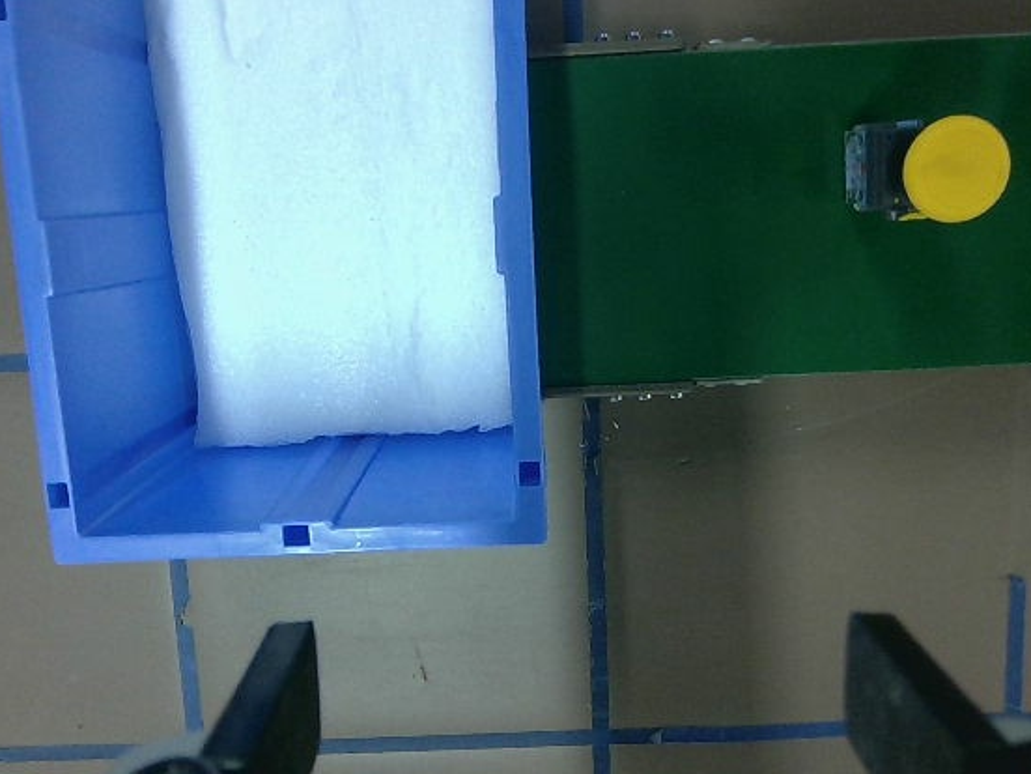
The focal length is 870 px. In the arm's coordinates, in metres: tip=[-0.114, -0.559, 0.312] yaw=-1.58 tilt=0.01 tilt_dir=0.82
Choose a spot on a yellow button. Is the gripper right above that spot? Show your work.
Yellow button: pixel (951, 171)
Spot straight below the gripper: (547, 426)
Error right in the image ≈ 0.155 m
Error up in the image ≈ 0.095 m
Image right, in the arm's axes = (cos(yaw), sin(yaw)) = (cos(-1.58), sin(-1.58)) = (-0.009, -1.000)
Image up, in the arm's axes = (-sin(yaw), cos(yaw)) = (1.000, -0.009)
Move = error right × image right + error up × image up = 0.155 × (-0.009, -1.000) + 0.095 × (1.000, -0.009) = (0.094, -0.156) m
Target = tip + move = (-0.114, -0.559) + (0.094, -0.156) = (-0.020, -0.715) m
Distance to move = √(0.094² + (-0.156)²) = 0.182 m
Lined up (within 0.02 m)? 0.182 ≥ 0.02, so no
